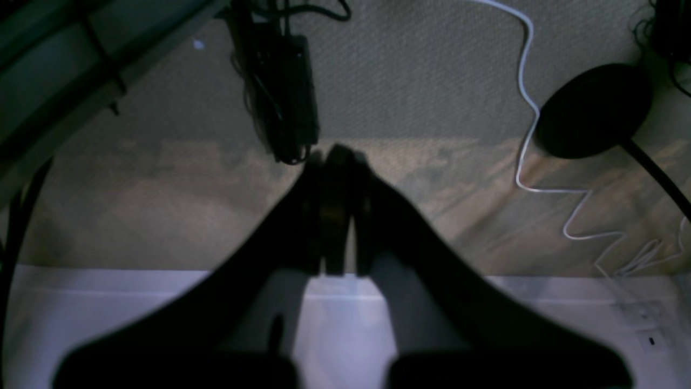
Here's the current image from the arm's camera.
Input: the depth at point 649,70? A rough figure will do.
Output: 20 in
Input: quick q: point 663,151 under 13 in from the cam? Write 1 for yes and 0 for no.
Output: 0
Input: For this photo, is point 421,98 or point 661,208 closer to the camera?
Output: point 421,98
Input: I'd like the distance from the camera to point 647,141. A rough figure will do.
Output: 24 in
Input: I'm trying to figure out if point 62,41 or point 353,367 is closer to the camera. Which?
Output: point 62,41
